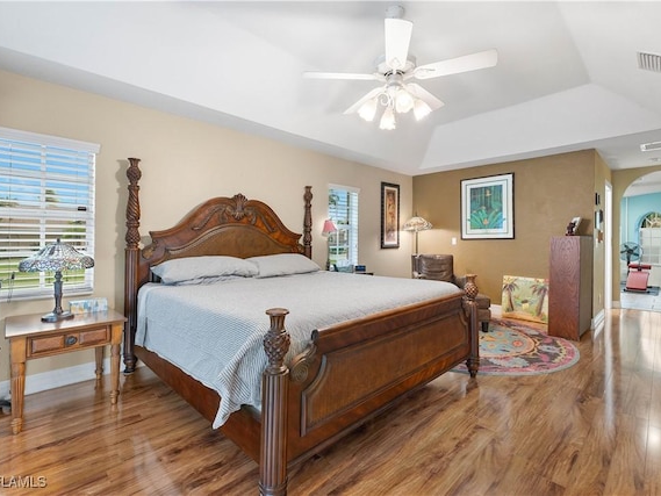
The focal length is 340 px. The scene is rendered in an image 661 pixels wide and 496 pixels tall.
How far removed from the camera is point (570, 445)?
2.04 metres

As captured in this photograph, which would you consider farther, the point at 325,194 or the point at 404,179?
the point at 404,179

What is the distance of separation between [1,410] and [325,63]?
3922 mm

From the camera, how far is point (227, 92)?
3.37 metres

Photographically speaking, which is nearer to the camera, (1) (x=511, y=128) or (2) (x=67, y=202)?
(2) (x=67, y=202)

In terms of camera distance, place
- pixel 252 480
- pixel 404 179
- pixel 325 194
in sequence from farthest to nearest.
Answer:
pixel 404 179 > pixel 325 194 > pixel 252 480

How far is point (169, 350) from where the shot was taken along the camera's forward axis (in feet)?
7.85

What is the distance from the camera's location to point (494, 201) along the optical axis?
18.4 feet

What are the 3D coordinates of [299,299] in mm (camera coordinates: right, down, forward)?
(-209, 345, 2324)

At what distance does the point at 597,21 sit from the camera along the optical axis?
8.33 feet

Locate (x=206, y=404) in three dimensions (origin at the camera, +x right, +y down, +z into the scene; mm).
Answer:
(-714, 904, 1997)

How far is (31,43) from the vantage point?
2439 millimetres

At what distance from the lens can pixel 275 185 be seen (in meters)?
4.47

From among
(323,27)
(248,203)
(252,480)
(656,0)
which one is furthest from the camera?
(248,203)

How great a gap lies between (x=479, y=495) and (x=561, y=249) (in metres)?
3.69

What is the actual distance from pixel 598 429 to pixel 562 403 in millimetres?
359

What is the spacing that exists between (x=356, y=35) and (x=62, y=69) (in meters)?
2.34

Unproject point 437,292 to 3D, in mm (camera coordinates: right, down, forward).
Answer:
(863, 355, 2743)

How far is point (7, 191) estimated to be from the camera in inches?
107

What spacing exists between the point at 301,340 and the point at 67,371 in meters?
2.49

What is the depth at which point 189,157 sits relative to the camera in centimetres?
369

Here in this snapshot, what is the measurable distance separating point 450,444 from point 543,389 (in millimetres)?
1258
